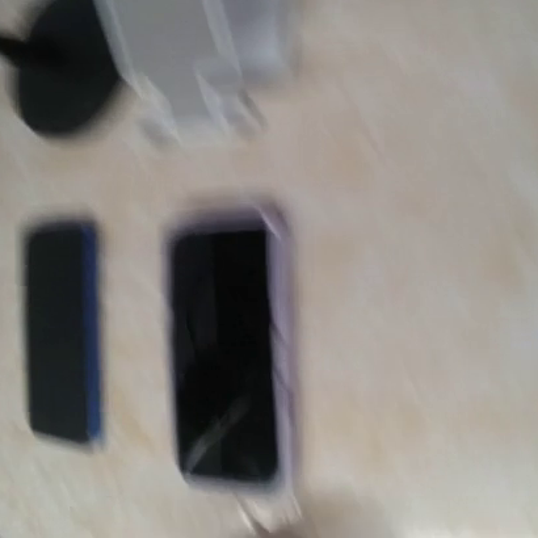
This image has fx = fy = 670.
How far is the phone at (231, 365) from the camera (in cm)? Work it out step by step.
True span ≈ 14.7 cm
Endpoints: (227, 211), (235, 485)
Span in the image = √((235 − 227)² + (485 − 211)²) = 274 px
Distance from the camera = focal length × true span / span in the image = 670 × 14.7 / 274 = 35.9 cm
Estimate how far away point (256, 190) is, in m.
0.36
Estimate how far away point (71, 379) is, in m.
0.41
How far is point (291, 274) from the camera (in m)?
0.34
